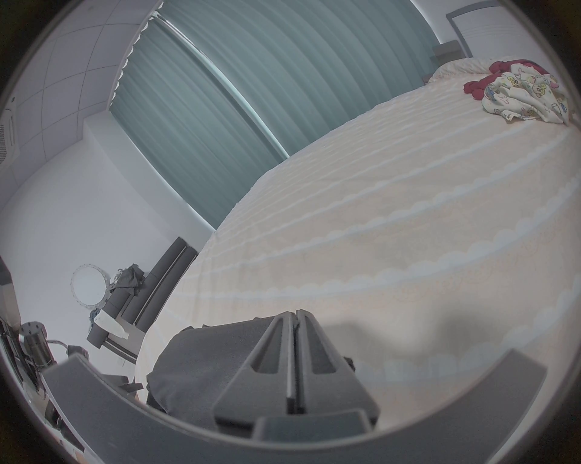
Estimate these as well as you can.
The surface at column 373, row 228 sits 0.17 metres from the camera.
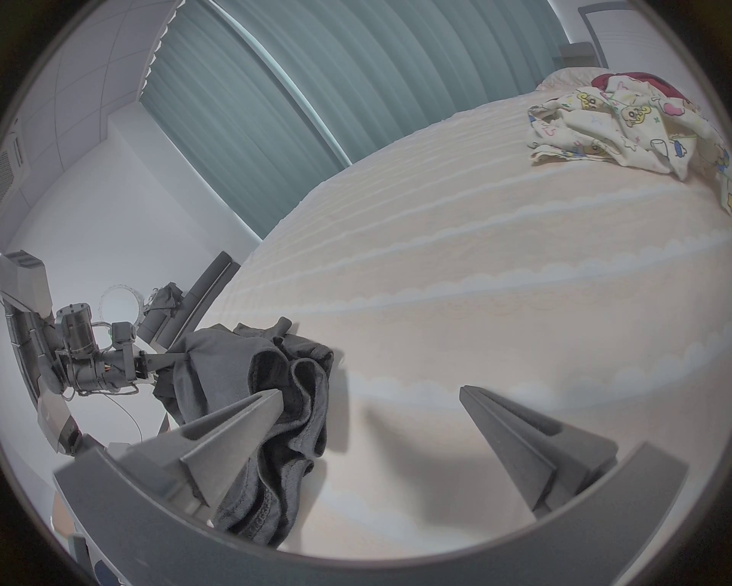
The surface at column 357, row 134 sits 1.17 metres from the camera.
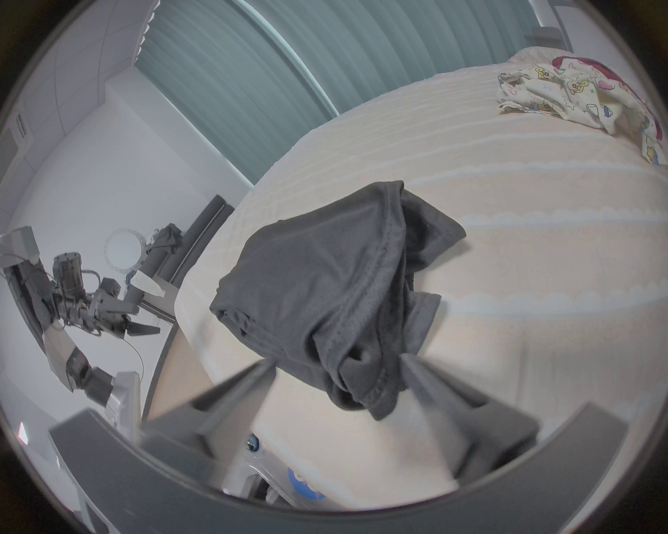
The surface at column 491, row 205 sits 0.13 metres from the camera.
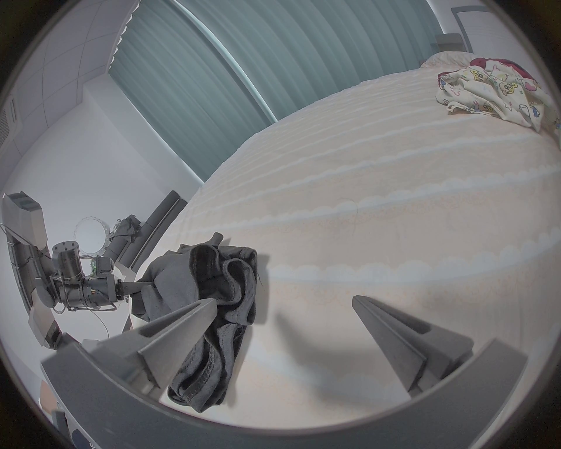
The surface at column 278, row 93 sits 1.10 metres from the camera.
